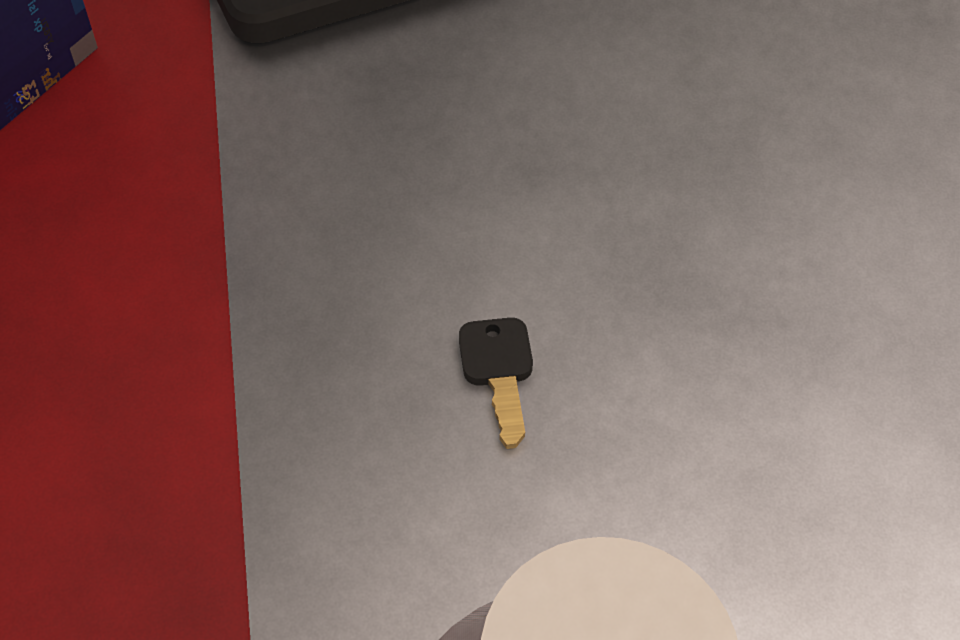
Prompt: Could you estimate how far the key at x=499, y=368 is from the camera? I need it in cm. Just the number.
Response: 34.0

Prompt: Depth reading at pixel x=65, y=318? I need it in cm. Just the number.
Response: 35.2

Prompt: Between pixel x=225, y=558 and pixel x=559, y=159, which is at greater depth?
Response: pixel x=559, y=159

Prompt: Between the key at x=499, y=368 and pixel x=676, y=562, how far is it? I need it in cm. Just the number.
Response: 18.5

